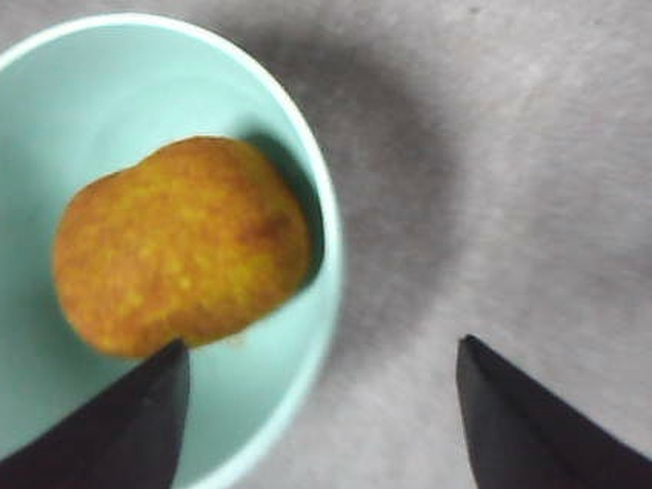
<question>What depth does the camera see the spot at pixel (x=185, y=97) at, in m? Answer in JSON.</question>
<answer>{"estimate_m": 0.20}</answer>
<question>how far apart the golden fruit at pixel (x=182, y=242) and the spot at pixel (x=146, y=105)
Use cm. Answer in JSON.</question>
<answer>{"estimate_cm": 5}</answer>
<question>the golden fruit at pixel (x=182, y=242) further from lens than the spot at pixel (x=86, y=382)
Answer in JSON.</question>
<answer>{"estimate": false}</answer>
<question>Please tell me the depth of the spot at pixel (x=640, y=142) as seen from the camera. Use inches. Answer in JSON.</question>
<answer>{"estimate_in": 7}</answer>
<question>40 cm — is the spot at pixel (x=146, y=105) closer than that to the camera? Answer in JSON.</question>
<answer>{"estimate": true}</answer>
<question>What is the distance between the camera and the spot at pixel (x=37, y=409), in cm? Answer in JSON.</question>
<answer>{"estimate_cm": 19}</answer>
